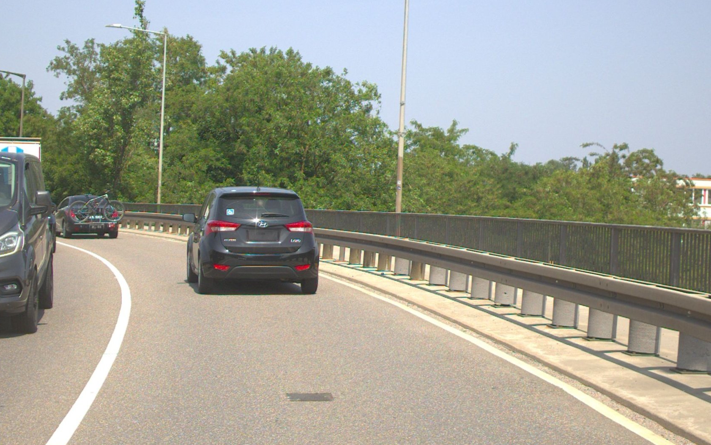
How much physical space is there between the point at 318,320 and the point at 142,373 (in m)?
5.09

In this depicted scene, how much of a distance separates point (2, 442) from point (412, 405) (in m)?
3.06

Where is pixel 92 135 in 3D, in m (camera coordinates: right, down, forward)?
(-13.81, -4.53, 75.89)

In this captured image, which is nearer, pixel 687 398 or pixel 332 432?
pixel 332 432

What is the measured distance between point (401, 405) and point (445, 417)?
22.4 inches

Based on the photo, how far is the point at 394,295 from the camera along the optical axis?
2091cm

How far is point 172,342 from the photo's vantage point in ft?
47.5

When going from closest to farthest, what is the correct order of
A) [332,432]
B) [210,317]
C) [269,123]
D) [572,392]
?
[332,432], [572,392], [210,317], [269,123]

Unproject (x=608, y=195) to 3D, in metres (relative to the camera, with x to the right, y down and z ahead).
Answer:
(12.59, -1.34, 72.06)

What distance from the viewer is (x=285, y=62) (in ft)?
245

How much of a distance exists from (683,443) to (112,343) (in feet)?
23.2

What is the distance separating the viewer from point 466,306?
18437 millimetres

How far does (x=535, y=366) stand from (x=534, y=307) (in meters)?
5.46

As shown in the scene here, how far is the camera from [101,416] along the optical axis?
9.83 metres

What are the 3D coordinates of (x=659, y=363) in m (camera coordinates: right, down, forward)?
(2.56, 1.18, 12.26)

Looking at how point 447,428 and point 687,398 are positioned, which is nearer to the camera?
point 447,428

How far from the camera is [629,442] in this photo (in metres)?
8.86

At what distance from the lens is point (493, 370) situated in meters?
12.4

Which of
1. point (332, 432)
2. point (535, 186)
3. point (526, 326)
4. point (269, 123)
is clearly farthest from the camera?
point (535, 186)

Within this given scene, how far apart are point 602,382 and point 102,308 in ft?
28.9

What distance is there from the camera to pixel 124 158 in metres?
70.2

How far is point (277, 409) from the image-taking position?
33.2 feet

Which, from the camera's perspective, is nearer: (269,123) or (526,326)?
(526,326)
